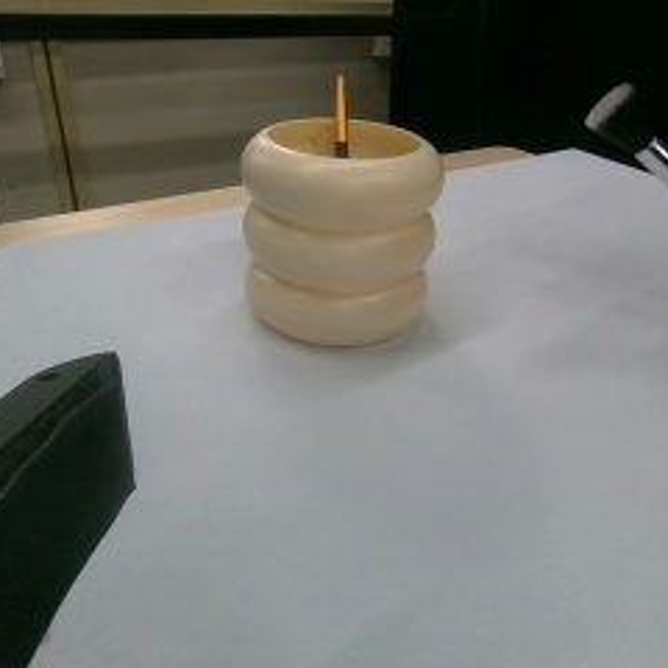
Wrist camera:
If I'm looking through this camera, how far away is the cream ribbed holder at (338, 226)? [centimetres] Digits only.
27.8

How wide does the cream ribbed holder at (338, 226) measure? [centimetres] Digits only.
9.5

